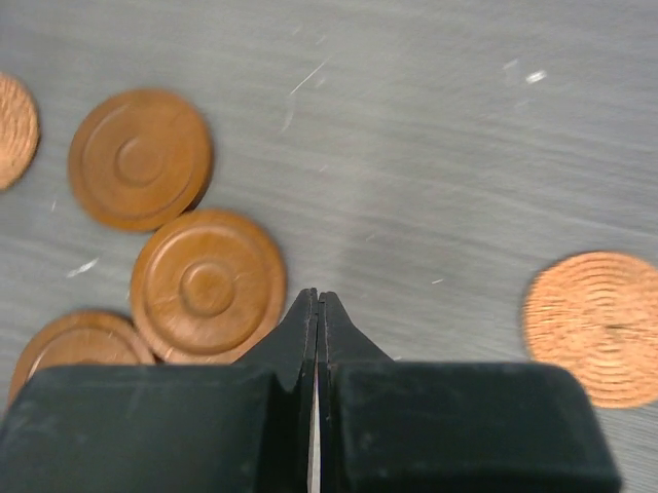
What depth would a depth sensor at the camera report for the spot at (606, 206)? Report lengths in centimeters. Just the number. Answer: 26.4
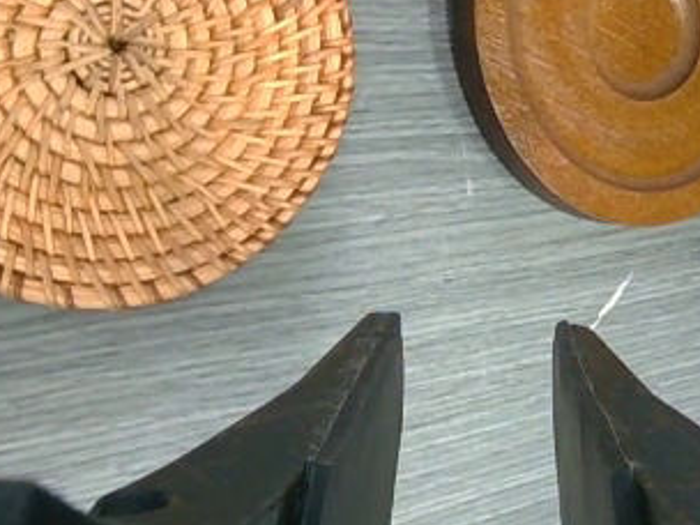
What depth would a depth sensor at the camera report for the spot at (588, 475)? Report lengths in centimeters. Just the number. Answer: 9.4
